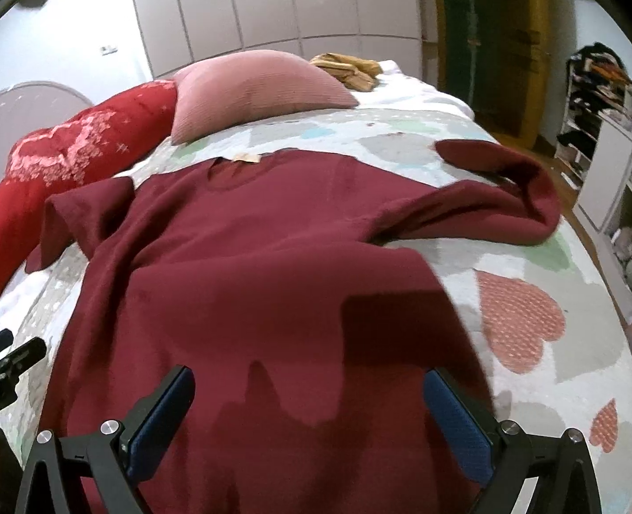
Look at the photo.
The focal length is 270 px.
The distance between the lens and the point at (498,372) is 5.4 inches.
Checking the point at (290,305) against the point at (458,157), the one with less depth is the point at (290,305).
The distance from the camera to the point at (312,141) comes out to 16.2 inches.
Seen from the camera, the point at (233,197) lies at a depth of 12.0 inches.
